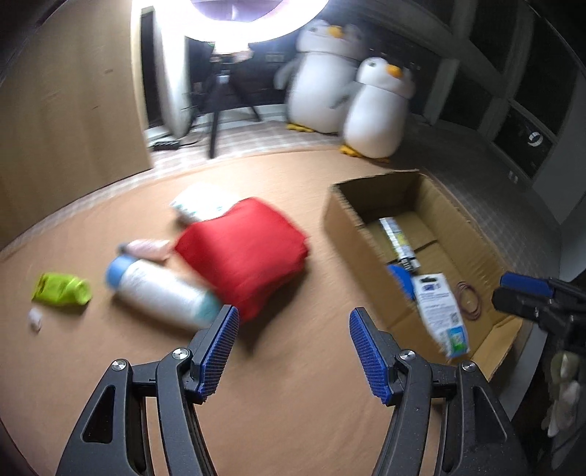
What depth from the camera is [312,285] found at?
23.5 cm

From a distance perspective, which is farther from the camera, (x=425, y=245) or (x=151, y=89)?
(x=151, y=89)

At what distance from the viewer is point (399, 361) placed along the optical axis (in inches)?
2.80

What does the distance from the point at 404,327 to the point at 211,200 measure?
248 millimetres

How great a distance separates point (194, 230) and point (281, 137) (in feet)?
1.037

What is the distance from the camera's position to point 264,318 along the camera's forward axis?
0.208m

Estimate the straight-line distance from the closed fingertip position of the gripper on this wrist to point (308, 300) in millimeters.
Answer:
96

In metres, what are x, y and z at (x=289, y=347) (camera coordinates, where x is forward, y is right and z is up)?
(0.194, -0.005, -0.089)

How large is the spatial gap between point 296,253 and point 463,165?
2.104 feet

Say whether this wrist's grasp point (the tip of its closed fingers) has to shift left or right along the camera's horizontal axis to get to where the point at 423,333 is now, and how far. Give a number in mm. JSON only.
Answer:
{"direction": "right", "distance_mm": 106}

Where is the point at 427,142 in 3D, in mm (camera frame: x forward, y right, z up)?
(549, 410, 332)

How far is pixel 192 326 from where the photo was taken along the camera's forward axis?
178 mm

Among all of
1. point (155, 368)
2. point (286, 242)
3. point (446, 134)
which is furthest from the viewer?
point (446, 134)

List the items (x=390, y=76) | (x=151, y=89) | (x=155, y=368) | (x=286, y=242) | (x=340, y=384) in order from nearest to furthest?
(x=155, y=368)
(x=340, y=384)
(x=286, y=242)
(x=390, y=76)
(x=151, y=89)

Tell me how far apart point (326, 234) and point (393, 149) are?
257 millimetres

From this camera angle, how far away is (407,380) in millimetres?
60

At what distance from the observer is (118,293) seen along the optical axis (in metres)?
0.182

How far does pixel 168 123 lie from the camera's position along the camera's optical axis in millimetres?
373

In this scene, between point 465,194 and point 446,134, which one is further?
point 446,134

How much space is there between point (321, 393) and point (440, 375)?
5.43 inches

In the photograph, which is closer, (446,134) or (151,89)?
(151,89)

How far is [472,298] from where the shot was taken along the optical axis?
0.760ft

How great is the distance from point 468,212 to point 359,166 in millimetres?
251

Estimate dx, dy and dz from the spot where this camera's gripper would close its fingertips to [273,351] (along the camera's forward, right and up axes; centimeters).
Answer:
(6.0, -1.9, -5.8)

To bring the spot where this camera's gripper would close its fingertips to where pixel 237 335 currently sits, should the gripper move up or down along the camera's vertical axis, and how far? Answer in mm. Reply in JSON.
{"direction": "down", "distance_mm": 45}

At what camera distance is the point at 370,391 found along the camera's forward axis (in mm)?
173

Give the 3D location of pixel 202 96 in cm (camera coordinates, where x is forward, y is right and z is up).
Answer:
(33.1, -17.5, 29.1)
